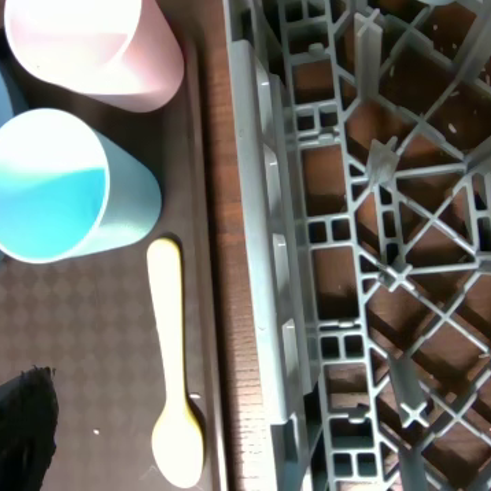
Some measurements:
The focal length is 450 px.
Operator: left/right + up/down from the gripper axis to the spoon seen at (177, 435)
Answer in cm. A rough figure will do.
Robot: left 6 centimeters; down 16 centimeters
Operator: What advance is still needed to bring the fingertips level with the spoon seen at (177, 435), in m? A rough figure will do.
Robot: 0.13 meters
